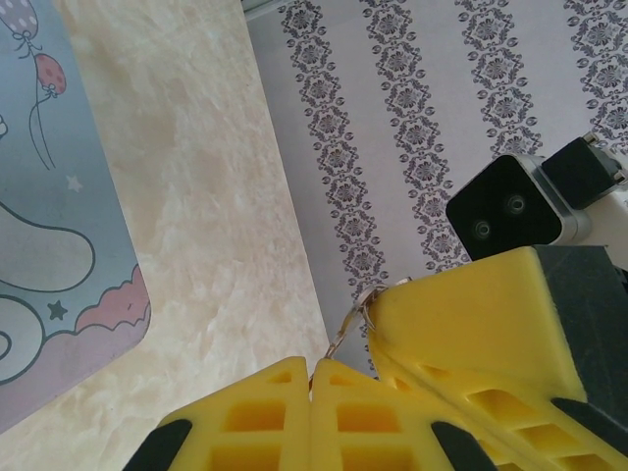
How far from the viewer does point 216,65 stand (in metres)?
0.44

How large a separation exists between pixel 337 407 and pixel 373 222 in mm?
589

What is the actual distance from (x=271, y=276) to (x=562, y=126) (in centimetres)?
47.5

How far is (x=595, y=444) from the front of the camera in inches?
2.86

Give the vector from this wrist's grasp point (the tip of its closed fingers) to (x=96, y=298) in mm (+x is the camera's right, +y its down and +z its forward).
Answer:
(-69, -15, 30)

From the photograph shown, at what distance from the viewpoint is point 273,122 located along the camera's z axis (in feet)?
2.21

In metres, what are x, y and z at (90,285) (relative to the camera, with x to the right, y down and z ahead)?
(-0.069, 0.015, 0.122)

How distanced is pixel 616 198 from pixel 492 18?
1.820 feet

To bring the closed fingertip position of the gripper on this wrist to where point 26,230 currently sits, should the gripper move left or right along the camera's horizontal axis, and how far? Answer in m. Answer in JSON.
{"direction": "left", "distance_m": 0.079}

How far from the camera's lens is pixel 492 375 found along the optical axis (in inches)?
2.94

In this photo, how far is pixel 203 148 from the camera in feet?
1.21

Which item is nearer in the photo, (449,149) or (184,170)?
(184,170)

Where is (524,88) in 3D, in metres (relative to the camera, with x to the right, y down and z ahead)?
(0.321, -0.222, 0.565)

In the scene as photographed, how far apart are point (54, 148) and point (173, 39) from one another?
0.956 feet

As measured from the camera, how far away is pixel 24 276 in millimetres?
103

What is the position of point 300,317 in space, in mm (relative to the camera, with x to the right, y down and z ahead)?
(-9, 104, 512)

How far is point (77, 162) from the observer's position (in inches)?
5.02

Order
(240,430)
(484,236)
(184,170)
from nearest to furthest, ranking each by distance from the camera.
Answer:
(240,430) → (484,236) → (184,170)

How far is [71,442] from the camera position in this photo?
0.592ft

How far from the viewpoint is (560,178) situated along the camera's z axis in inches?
5.77

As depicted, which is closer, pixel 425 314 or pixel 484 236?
pixel 425 314

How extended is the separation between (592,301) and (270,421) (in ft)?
0.24

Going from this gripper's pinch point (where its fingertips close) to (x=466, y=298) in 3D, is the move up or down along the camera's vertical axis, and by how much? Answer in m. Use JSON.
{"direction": "up", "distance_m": 0.021}

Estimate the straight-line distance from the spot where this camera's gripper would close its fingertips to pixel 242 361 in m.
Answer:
0.27

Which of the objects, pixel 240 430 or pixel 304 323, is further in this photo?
pixel 304 323

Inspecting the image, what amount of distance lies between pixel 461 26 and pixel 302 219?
0.39 meters

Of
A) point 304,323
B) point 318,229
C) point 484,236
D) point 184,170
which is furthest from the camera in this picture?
point 318,229
